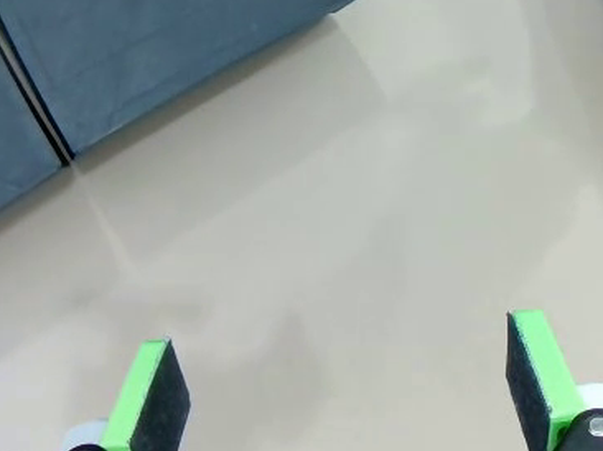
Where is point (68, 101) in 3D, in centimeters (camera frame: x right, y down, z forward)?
(-13.6, -7.0, 32.5)

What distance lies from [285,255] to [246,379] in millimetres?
87

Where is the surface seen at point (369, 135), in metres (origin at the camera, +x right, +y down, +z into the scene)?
(0.049, -0.065, 0.428)

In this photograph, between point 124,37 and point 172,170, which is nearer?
point 124,37

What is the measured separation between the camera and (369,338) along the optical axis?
405 mm

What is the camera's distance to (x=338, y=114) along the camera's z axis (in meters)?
0.427

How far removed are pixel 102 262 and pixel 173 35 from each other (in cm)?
15.3

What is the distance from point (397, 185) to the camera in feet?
1.400

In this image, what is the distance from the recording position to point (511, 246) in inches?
17.16

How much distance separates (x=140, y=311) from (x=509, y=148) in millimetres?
301

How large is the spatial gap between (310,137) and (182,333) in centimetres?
16.2

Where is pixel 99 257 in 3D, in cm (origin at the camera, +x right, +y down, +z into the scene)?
(-13.3, 2.3, 38.0)

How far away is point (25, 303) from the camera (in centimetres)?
36.6

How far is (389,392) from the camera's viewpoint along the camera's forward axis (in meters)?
0.401

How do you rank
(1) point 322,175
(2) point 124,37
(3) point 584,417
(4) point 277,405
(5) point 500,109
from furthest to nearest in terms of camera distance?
(5) point 500,109
(1) point 322,175
(4) point 277,405
(2) point 124,37
(3) point 584,417

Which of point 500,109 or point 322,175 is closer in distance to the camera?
point 322,175

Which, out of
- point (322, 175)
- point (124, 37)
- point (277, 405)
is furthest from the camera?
point (322, 175)

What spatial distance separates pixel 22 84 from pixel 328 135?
21.2 cm

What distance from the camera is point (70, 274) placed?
37.5cm

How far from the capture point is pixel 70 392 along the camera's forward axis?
1.191 ft

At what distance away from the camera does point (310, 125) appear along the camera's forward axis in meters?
0.421

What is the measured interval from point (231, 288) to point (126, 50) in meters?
0.167

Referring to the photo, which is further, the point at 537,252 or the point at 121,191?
the point at 537,252
